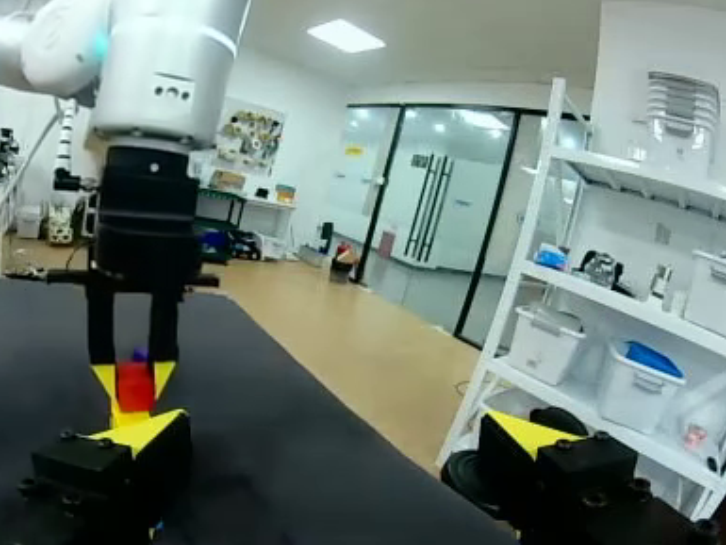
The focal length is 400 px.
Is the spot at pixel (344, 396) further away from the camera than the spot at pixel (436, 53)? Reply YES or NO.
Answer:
NO.
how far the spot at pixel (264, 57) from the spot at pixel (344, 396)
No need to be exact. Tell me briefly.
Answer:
The distance is about 3.9 meters.
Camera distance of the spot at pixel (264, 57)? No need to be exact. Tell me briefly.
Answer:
The depth is 4.1 meters.
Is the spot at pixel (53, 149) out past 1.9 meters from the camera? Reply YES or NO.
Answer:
YES.
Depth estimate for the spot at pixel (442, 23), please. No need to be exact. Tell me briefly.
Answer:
About 2.6 meters.
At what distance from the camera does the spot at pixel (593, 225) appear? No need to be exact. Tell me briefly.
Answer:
It's 1.6 meters away.
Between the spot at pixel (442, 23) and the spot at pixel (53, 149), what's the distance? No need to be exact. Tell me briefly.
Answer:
Somewhere around 3.8 meters.
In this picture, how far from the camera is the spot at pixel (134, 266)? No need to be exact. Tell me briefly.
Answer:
The depth is 0.2 meters.
